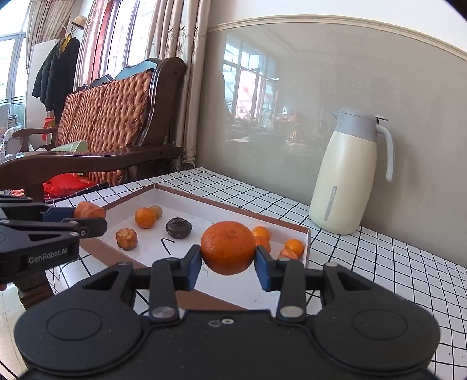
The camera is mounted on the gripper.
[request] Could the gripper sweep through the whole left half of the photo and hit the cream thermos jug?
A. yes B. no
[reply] B.
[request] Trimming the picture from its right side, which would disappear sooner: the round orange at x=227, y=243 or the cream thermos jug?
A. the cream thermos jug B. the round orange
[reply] A.
